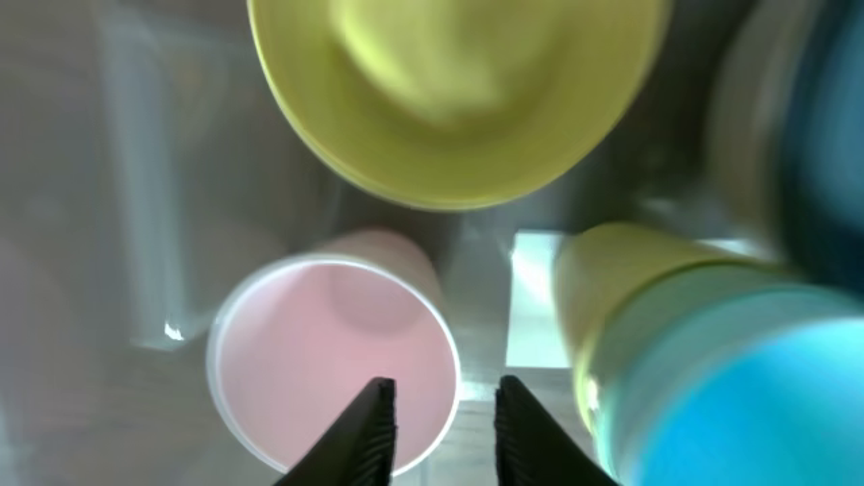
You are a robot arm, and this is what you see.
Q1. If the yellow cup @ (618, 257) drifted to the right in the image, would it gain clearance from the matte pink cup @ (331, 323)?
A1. yes

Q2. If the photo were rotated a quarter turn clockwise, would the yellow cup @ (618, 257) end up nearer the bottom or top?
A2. bottom

